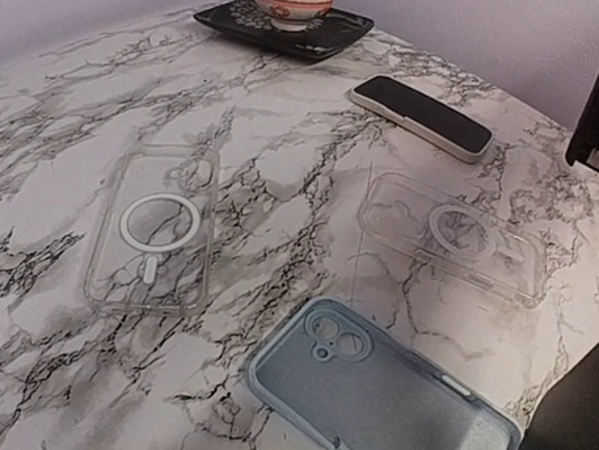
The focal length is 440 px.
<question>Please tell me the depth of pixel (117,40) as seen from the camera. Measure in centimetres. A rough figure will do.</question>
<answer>Roughly 50 centimetres.</answer>
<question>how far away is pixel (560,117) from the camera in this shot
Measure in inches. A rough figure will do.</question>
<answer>The depth is 24 inches.</answer>
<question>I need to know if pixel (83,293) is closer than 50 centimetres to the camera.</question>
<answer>yes</answer>
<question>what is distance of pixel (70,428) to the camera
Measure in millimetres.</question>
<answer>Approximately 186 millimetres.</answer>
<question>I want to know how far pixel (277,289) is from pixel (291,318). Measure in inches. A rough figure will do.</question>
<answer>About 1 inch, straight-line.</answer>
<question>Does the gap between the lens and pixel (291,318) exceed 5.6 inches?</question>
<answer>yes</answer>
